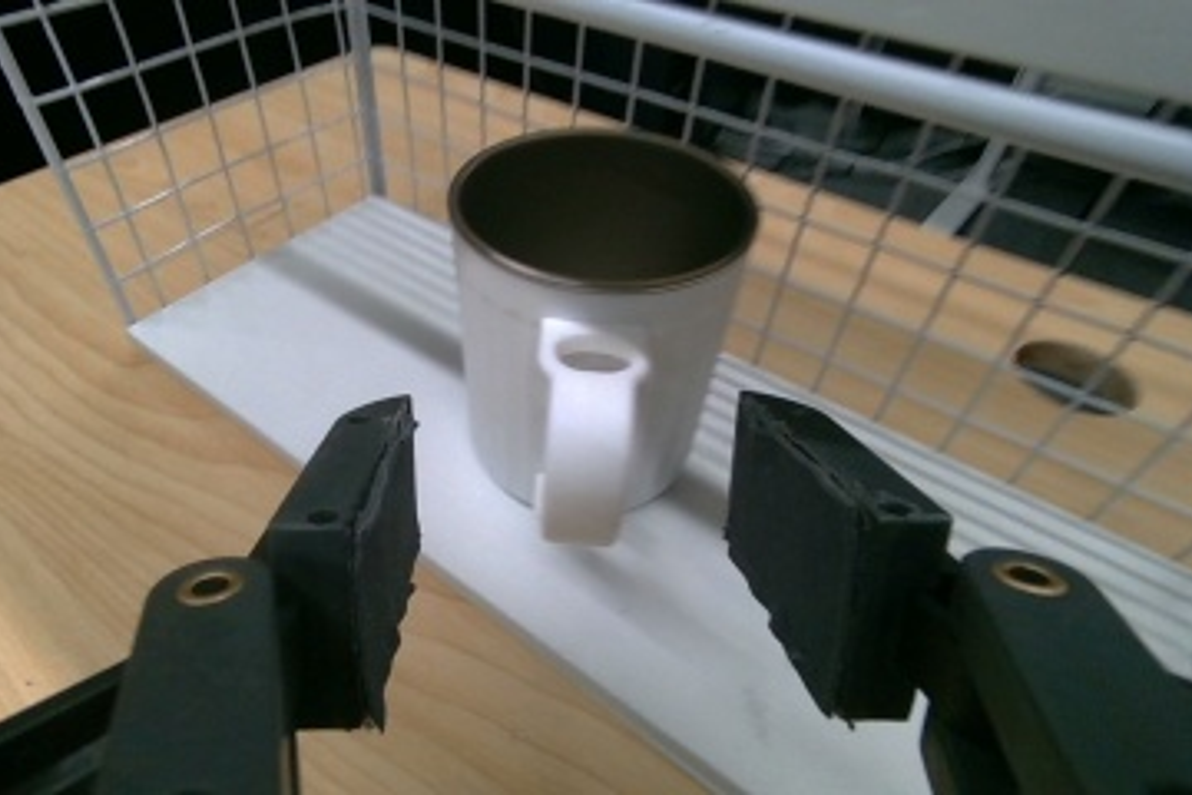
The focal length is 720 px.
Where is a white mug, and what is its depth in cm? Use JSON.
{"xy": [600, 216], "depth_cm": 25.3}
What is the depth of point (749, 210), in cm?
19.7
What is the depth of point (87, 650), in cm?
23.0
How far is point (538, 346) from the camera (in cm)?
18.8
